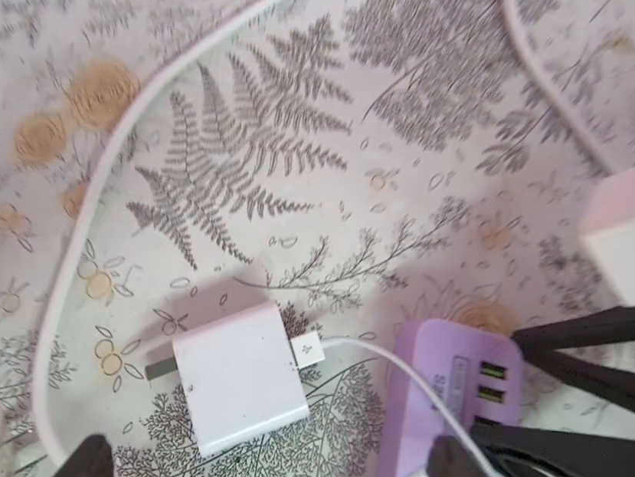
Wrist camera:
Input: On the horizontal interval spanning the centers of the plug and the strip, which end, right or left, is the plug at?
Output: left
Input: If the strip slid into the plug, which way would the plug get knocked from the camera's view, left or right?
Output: left
